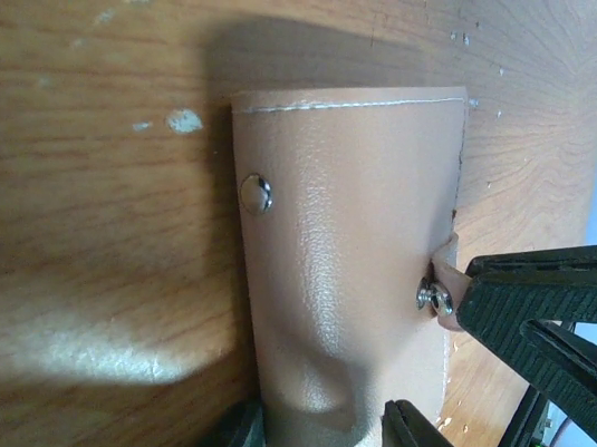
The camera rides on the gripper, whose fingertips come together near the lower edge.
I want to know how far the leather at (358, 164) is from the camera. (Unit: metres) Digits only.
0.081
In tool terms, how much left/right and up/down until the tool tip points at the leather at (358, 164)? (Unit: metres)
right: 0.007, then up: 0.055
